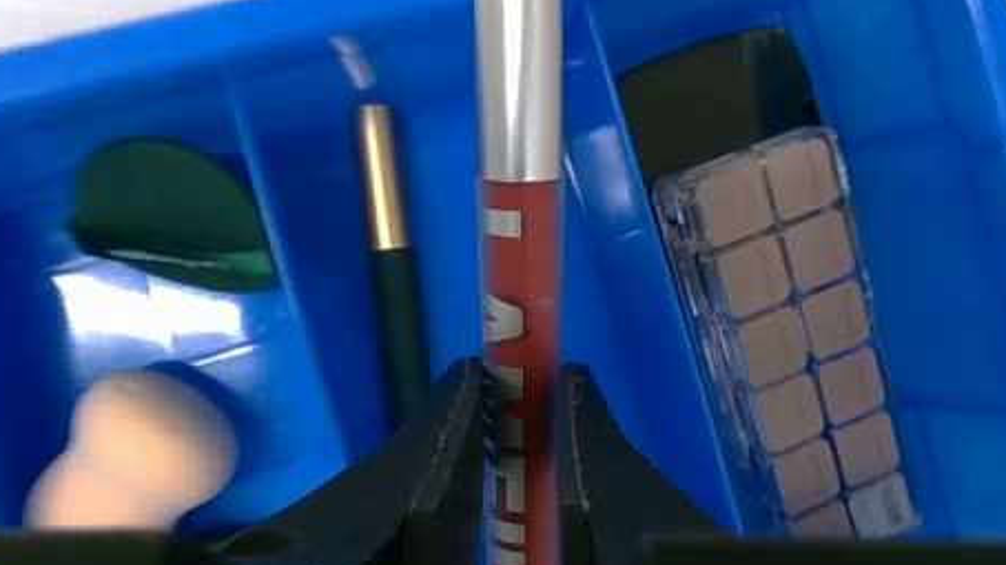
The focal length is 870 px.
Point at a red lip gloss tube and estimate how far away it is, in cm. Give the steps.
Pixel: (519, 255)
Endpoints: (482, 296), (561, 295)
Size in pixels = sqrt((561 - 482)^2 + (296 - 295)^2) = 79 px
True size ≈ 1.2 cm
Depth = focal length * true size / size in pixels = 870 * 1.2 / 79 = 13.2 cm
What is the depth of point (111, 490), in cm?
19.7
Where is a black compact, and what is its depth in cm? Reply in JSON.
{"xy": [714, 100], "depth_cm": 24.7}
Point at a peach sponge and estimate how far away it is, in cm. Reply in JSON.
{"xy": [138, 444], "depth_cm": 19.7}
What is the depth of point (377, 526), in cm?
7.9
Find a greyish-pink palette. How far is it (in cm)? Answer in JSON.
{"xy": [792, 333], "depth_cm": 24.2}
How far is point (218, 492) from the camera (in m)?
0.23
